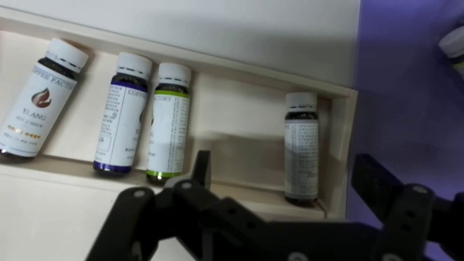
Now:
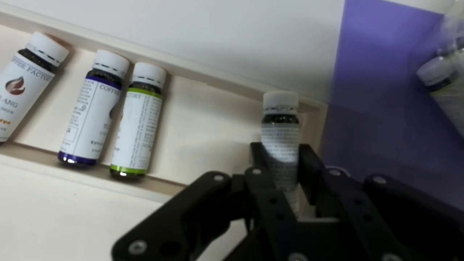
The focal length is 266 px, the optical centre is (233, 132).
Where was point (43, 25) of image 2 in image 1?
[60, 30]
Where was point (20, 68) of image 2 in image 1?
[44, 79]
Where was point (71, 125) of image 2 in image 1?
[104, 134]
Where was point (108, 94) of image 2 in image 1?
[136, 99]
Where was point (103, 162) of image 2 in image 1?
[138, 167]
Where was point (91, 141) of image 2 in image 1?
[125, 149]
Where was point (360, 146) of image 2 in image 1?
[387, 126]
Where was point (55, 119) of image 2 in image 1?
[82, 127]
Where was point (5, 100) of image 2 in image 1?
[34, 114]
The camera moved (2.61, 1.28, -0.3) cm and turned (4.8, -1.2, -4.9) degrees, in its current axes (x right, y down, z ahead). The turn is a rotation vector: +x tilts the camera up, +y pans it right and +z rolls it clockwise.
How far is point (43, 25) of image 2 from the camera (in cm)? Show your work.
Same point in image 1: (60, 30)
Lens distortion: small
Without the rotation = (60, 30) rotated by (-4.8, 1.2, 4.9) degrees = (81, 43)
Parallax in x = 81 - 43 = 38 px
Pixels from centre = 81 - 233 = -152 px
Depth = (focal length · move right - pixels from centre · move ahead) / parallax = (266 · 2.61 - (-152) · (-0.3)) / 38 = (694.26 - 45.6) / 38 = 648.66 / 38 = 17.1 cm
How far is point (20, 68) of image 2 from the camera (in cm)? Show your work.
Same point in image 1: (44, 79)
Lens distortion: small
Without the rotation = (44, 79) rotated by (-4.8, 1.2, 4.9) degrees = (59, 87)
Parallax in x = 59 - 20 = 39 px
Pixels from centre = 59 - 233 = -174 px
Depth = (focal length · move right - pixels from centre · move ahead) / parallax = (266 · 2.61 - (-174) · (-0.3)) / 39 = (694.26 - 52.2) / 39 = 642.06 / 39 = 16.5 cm
